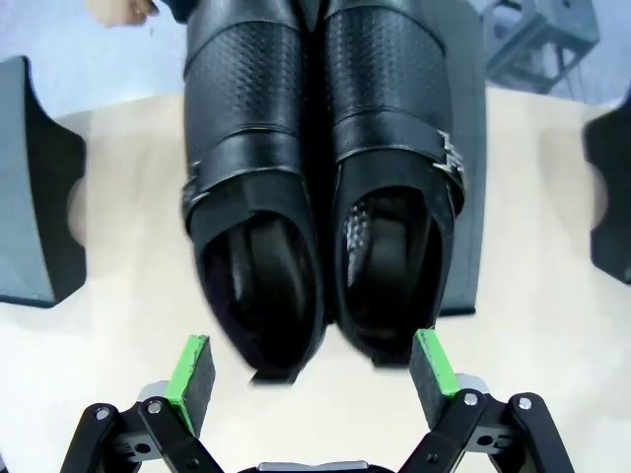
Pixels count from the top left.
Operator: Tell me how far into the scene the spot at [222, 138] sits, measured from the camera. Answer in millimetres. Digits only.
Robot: 164
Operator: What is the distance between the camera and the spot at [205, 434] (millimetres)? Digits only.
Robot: 347
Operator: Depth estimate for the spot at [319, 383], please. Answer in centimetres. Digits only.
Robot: 34.2
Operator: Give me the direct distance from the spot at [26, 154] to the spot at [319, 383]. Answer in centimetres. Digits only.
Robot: 36.1
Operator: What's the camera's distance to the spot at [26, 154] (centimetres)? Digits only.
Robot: 24.0
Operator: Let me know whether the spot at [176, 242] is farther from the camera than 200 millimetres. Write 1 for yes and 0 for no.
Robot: 1
